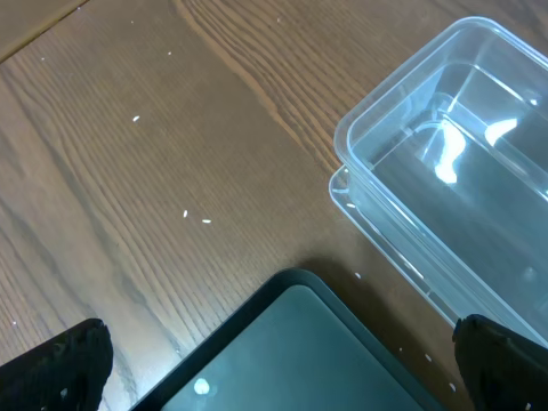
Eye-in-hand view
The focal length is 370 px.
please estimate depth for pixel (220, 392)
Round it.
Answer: 0.29 m
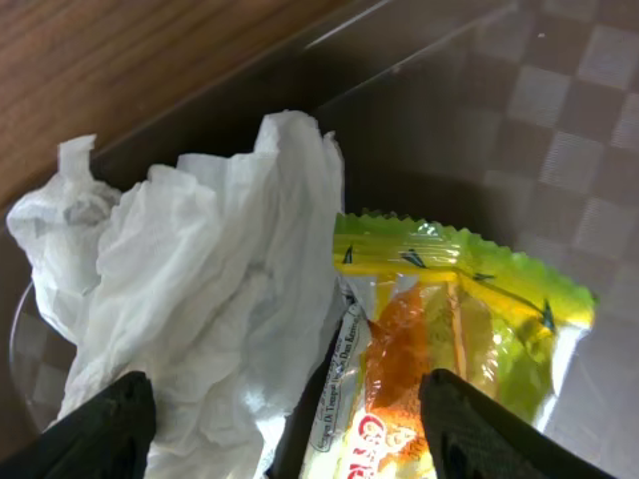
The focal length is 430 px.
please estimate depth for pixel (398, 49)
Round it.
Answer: 0.11 m
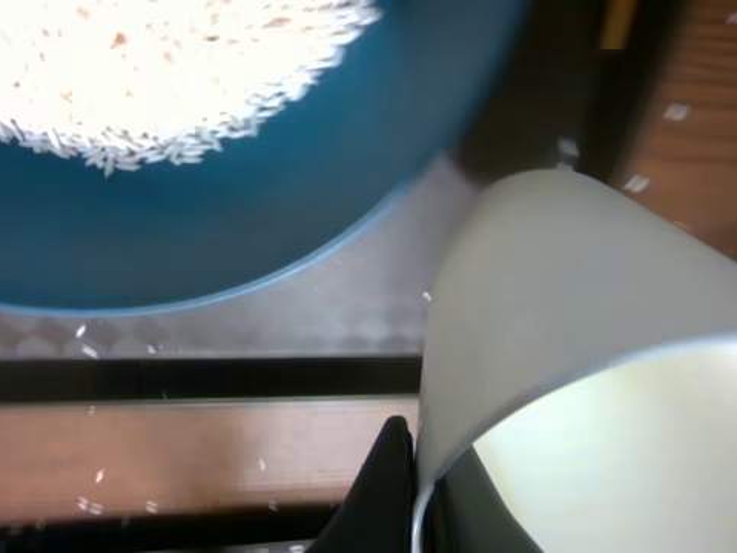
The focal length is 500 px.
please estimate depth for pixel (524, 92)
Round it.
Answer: 0.16 m
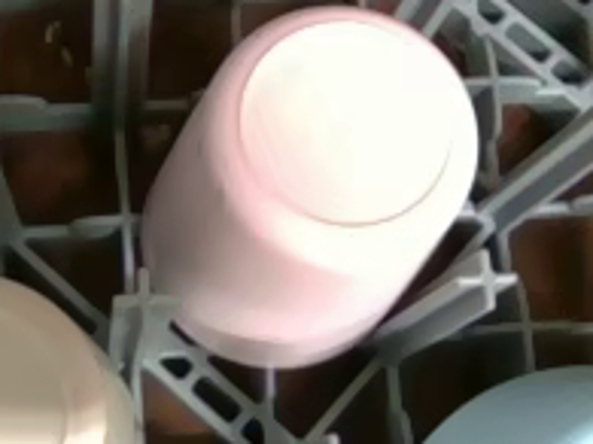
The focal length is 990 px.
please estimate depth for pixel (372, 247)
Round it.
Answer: 0.21 m
